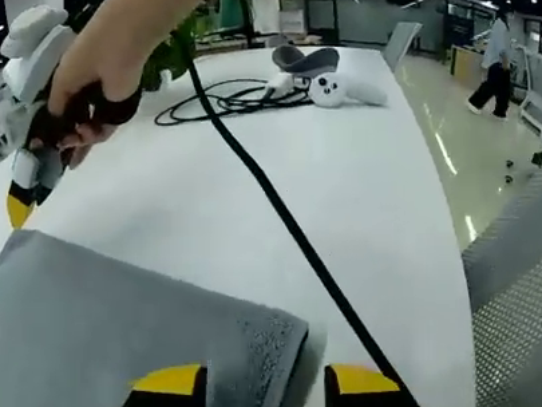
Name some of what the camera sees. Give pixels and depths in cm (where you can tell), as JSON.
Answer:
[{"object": "grey terry-cloth towel", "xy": [84, 355], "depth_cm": 14.2}, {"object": "black cable", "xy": [280, 212]}]

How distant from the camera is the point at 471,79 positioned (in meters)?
3.701

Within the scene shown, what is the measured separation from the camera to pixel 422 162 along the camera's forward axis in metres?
0.306

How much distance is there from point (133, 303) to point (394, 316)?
0.178 m

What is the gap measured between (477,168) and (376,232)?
223.0cm

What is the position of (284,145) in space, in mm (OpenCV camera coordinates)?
(17, -75, 361)

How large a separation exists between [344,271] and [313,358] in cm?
6.9

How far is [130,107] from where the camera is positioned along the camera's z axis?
0.190m

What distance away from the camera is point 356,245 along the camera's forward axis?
0.208 metres

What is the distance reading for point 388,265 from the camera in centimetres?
18.9

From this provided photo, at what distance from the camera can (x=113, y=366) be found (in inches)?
5.40

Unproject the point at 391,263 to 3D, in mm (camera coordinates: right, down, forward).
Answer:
(88, 42, 190)

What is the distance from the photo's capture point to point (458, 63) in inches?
150.77

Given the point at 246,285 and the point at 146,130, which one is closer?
the point at 246,285

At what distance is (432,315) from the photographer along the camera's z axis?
0.493ft

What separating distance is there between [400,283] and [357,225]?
6.5 cm

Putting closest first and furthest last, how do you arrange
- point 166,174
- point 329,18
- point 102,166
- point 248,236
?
1. point 248,236
2. point 166,174
3. point 102,166
4. point 329,18

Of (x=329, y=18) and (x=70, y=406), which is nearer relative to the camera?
(x=70, y=406)
